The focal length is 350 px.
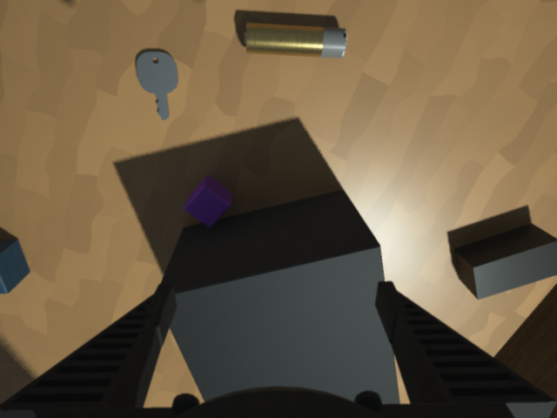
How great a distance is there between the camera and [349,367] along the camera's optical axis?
24.1 cm

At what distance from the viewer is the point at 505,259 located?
288 mm

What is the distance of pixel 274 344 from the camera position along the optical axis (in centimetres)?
22.8

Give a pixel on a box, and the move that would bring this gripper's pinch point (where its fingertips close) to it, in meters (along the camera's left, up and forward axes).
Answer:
(283, 301), offset (-0.004, -0.027, 0.092)

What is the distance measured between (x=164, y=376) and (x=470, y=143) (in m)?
0.362

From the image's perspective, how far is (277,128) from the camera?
264 millimetres

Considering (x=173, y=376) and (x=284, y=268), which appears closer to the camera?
(x=284, y=268)

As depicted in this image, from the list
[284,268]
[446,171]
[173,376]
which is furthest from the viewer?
[173,376]

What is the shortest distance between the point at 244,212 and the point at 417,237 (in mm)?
155

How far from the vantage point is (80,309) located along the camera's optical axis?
319mm

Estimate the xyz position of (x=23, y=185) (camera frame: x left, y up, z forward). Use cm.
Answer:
(19.7, 1.9, 26.9)

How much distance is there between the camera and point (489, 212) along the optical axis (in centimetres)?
30.5

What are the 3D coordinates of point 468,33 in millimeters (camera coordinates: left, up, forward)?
(-134, 124, 245)

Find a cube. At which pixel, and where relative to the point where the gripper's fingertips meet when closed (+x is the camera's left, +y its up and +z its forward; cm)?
(208, 201), offset (5.1, 3.5, 13.4)

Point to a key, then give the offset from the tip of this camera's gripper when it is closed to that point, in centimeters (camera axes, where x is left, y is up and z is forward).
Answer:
[158,77], offset (8.2, 12.1, 11.9)

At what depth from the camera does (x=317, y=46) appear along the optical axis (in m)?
0.226

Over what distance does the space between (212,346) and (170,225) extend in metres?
0.111

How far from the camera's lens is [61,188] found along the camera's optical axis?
0.272m

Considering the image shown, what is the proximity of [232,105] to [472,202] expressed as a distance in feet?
0.711

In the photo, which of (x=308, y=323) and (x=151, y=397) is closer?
(x=308, y=323)

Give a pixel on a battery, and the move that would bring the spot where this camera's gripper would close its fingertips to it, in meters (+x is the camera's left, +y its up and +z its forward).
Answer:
(295, 40), offset (-0.012, 0.138, 0.101)

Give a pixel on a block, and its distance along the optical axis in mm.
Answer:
(506, 260), 289 mm
